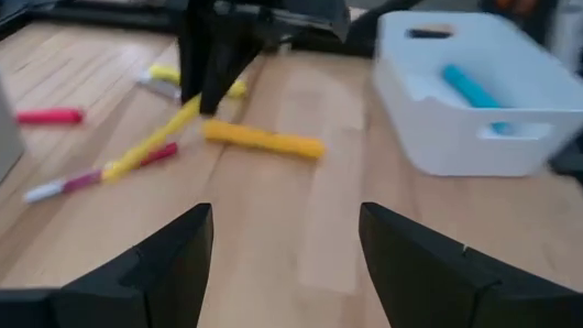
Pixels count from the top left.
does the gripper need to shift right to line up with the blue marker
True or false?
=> true
